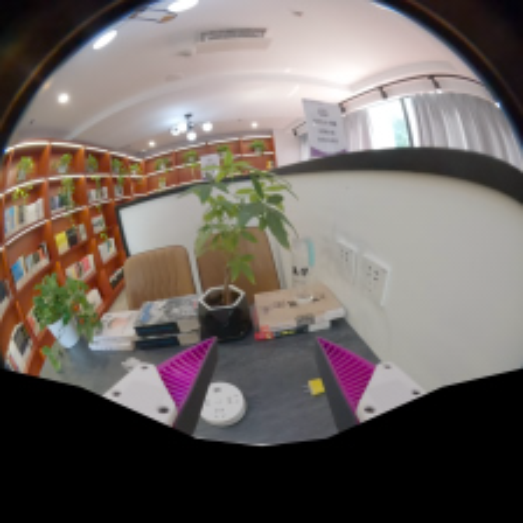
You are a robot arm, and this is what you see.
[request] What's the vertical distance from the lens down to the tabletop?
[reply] around 39.7 centimetres
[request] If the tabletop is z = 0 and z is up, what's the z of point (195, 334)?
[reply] around 3.1 centimetres
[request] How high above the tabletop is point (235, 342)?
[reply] around 0.0 centimetres
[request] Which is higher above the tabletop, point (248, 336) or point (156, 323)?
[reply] point (156, 323)
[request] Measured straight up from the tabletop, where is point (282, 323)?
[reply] around 4.4 centimetres
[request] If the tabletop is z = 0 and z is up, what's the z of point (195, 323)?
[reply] around 6.3 centimetres
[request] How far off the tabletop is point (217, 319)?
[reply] around 8.6 centimetres
